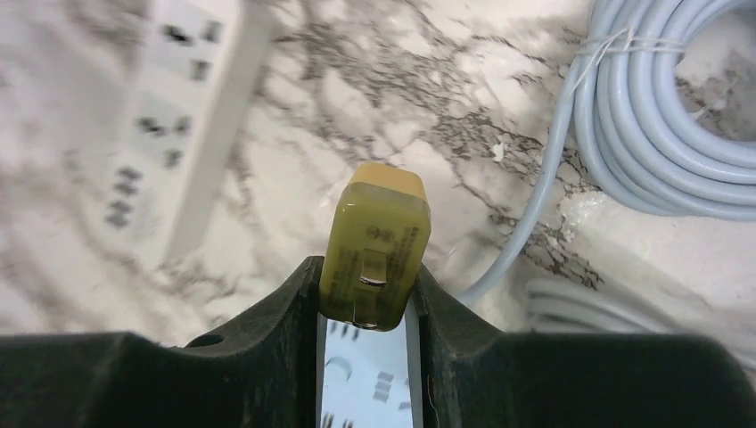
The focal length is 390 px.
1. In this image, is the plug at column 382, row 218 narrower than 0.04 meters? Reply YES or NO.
YES
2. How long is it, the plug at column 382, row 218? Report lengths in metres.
It measures roughly 0.052 meters.
